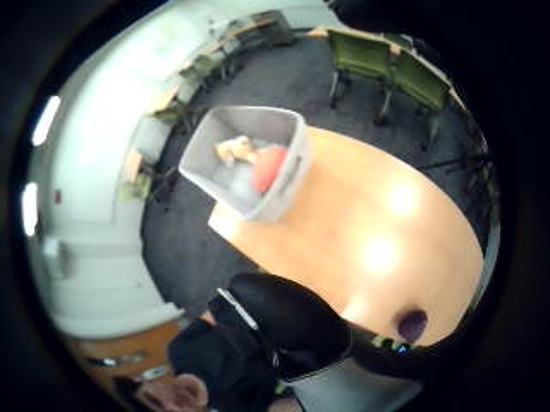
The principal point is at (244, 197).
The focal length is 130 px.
Is the separation between the surface at column 323, row 237 and the camera under 10cm?
Answer:
No
depth of the surface at column 358, row 210
[centimetres] No need to be exact. Just the number.
Answer:
28
What is the true 3D distance from the surface at column 354, row 189 to the surface at column 358, row 210 (centimetres)? No need to be exact. Just the number.
Answer:
6
How far away from the viewer does the surface at column 351, row 222 sit (centimetres)? No need to be exact. Just the number.
Answer:
29
